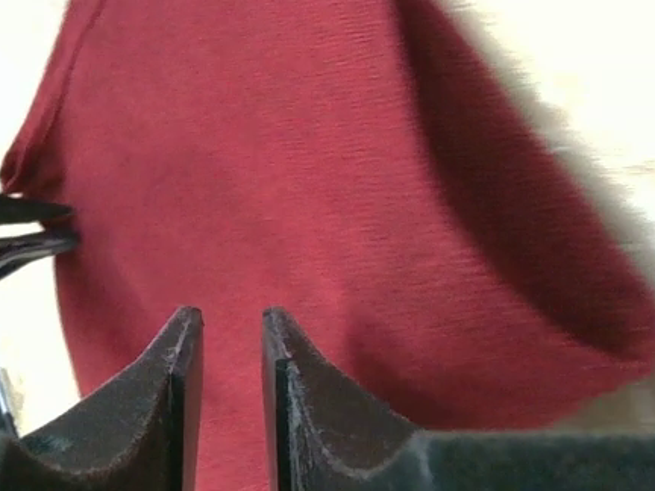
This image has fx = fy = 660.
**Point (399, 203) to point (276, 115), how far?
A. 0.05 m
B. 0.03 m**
A

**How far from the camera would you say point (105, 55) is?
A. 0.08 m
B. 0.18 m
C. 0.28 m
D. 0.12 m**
C

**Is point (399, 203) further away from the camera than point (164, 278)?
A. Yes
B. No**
B

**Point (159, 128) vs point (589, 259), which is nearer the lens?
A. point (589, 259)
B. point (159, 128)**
A

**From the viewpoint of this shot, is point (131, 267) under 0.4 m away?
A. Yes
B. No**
A

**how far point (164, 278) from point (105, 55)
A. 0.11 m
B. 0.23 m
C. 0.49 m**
A

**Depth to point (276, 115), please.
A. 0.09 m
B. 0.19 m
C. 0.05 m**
B

